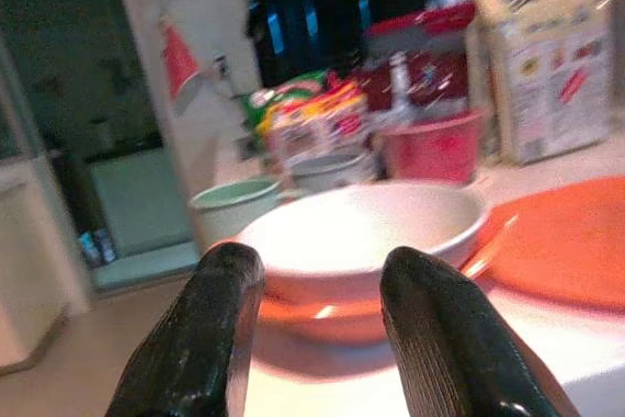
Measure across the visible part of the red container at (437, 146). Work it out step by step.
Physical size: about 11.2 cm
Edges: (383, 146), (478, 146)
Size in the image = 478 - 383 = 95 px
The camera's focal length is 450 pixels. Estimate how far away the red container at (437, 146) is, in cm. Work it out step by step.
Distance from the camera = focal length * physical size / size in the image = 450 * 11.2 / 95 = 53.1 cm
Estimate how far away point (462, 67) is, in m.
0.595
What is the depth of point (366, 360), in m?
0.267
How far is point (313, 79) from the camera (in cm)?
68.7
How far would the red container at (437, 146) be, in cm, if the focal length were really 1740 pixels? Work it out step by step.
Distance from the camera = focal length * physical size / size in the image = 1740 * 11.2 / 95 = 205.1 cm
